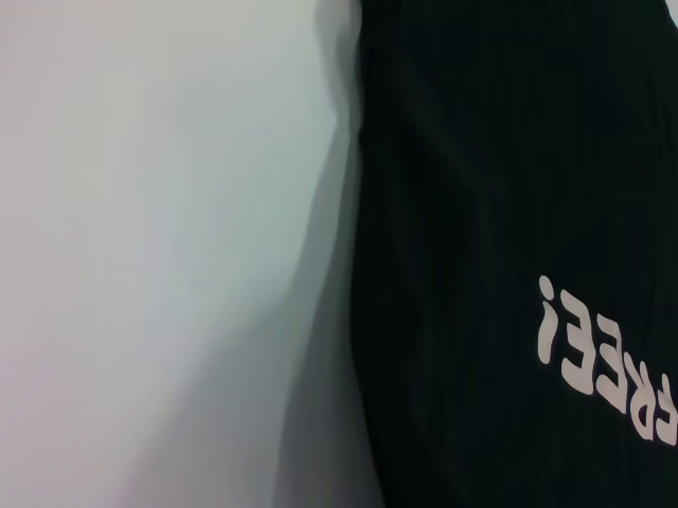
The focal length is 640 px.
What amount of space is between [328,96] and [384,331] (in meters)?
0.097

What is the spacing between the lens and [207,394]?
0.182 m

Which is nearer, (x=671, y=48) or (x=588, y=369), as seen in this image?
(x=588, y=369)

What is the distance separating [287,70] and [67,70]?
0.087 metres

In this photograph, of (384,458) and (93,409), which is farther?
(384,458)

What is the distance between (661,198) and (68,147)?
1.574ft

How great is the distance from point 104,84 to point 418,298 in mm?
127

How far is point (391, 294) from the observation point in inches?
9.12

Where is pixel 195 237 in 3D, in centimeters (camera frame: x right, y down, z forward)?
(-4.1, -0.6, 19.3)

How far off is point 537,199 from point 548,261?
37mm

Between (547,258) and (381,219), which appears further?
(547,258)

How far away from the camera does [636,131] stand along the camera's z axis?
0.515 m

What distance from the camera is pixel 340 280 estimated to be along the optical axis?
23.3 centimetres

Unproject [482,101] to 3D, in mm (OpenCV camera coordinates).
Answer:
(79, -83, 341)

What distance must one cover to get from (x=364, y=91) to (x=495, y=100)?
0.115m

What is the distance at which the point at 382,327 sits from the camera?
0.744 feet

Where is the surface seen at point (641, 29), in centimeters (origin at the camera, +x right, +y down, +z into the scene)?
(28.5, -21.1, 59.9)

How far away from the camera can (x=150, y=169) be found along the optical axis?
0.617ft

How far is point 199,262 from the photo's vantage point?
0.629ft

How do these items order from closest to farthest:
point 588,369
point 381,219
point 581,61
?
point 381,219, point 588,369, point 581,61

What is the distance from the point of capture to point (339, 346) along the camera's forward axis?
8.82 inches

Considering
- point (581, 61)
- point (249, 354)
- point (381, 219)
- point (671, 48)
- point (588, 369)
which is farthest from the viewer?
point (671, 48)

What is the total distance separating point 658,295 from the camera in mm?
460
